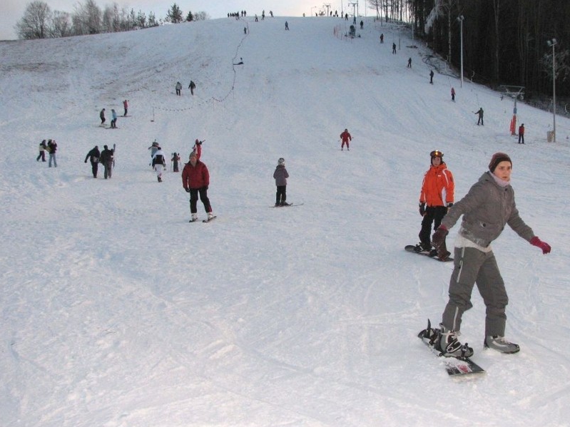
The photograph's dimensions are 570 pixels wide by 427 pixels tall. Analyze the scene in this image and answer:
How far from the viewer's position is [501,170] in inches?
162

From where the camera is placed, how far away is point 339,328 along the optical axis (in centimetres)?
515

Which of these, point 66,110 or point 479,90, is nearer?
point 66,110

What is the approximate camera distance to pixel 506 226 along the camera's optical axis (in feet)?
32.8

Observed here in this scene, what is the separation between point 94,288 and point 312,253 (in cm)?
329

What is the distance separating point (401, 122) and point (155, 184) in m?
17.9

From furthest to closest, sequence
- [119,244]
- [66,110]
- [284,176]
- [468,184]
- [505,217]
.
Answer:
[66,110] > [468,184] > [284,176] > [119,244] > [505,217]

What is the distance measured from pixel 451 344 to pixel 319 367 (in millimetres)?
1116

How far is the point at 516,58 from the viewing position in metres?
53.4

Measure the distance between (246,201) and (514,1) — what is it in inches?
1936

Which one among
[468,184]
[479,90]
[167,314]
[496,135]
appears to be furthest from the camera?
[479,90]

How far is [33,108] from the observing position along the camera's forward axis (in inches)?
1377

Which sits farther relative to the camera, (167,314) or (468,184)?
(468,184)

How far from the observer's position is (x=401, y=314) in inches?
215

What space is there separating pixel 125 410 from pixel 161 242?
19.3 feet

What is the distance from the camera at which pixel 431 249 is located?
782 centimetres

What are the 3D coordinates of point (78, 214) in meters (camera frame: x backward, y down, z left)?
(-13.18, 0.02, 5.23)

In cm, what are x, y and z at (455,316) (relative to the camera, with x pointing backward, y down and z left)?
(-431, 86, -142)

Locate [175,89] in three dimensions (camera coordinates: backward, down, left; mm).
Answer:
(-40249, -9591, 8485)

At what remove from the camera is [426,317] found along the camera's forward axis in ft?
17.6

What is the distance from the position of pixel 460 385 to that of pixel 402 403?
1.76 feet

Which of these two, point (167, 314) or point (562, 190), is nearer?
point (167, 314)

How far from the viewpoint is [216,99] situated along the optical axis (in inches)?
1456
